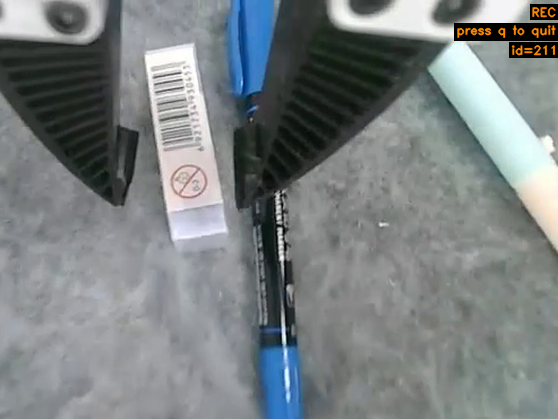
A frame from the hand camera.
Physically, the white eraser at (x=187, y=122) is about 0.063m in length.
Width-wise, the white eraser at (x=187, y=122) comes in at 0.017m.
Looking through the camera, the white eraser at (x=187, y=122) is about 0.155m away.
